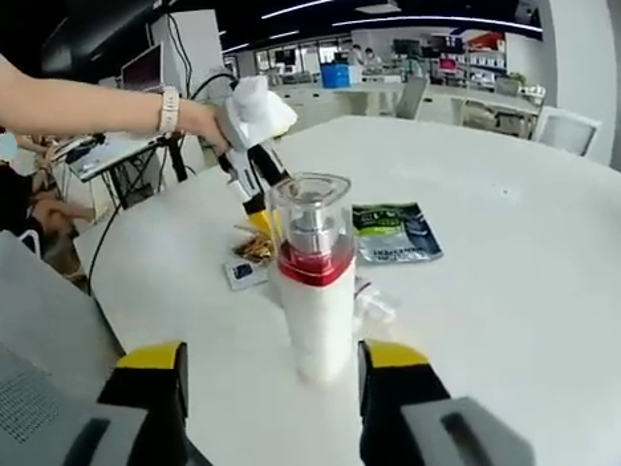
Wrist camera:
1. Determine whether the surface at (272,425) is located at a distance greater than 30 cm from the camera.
no
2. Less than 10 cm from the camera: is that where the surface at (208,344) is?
no
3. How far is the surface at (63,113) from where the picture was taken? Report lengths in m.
0.196 m
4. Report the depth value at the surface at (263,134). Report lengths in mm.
294 mm
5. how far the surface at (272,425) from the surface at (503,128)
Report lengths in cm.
414.5 cm
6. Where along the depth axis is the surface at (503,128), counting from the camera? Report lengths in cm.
293.8 cm
